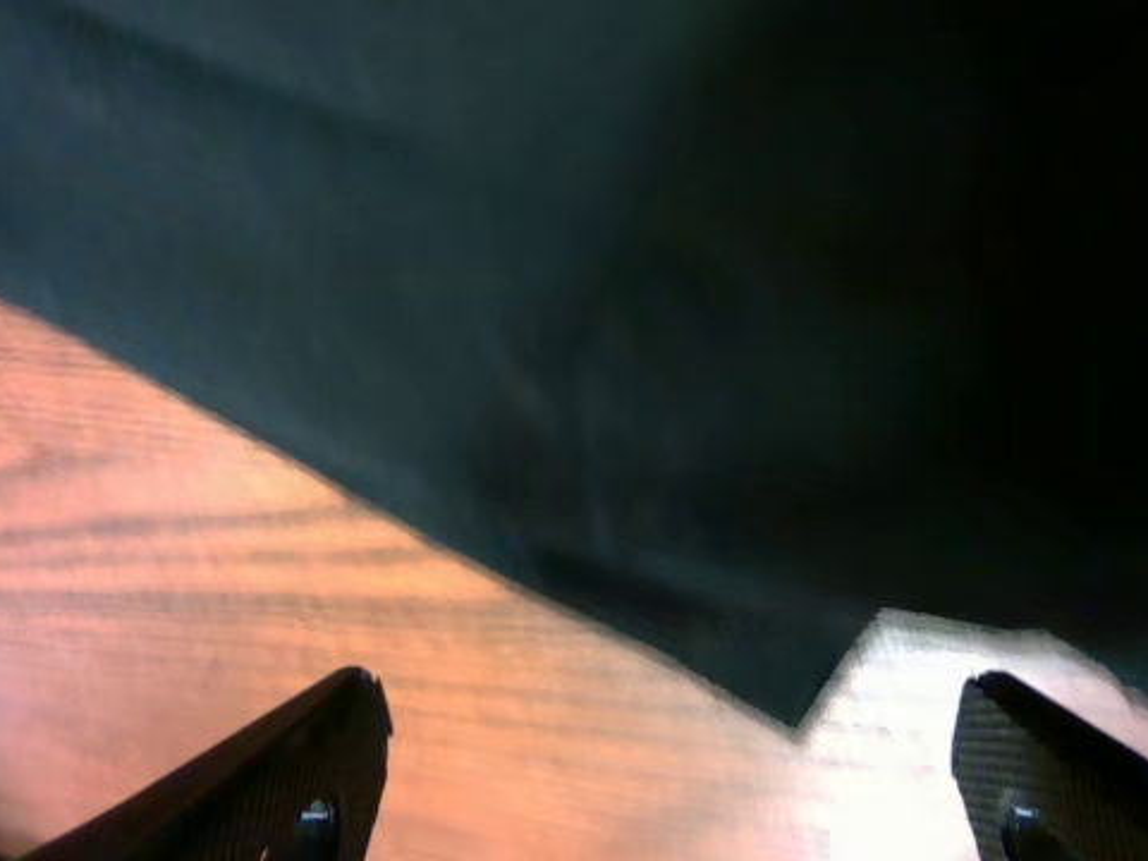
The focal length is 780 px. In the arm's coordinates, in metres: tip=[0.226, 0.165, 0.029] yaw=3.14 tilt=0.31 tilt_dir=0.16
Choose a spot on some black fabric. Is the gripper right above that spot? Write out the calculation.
Black fabric: at (807, 312)
Spot straight below the gripper: (740, 537)
Error right in the picture ~ 0.007 m
Error up in the picture ~ 0.039 m
Picture right, in the arm's axes = (cos(yaw), sin(yaw)) = (cos(3.14), sin(3.14)) = (-1.000, 0.002)
Picture up, in the arm's axes = (-sin(yaw), cos(yaw)) = (-0.002, -1.000)
Move = error right * picture right + error up * picture up = 0.007 * (-1.000, 0.002) + 0.039 * (-0.002, -1.000) = (-0.007, -0.039) m
Target = tip + move = (0.226, 0.165) + (-0.007, -0.039) = (0.219, 0.126) m
Length of the move = sqrt((-0.007)**2 + (-0.039)**2) = 0.040 m
Lined up (within 0.02 m)? 0.040 >= 0.02, so no
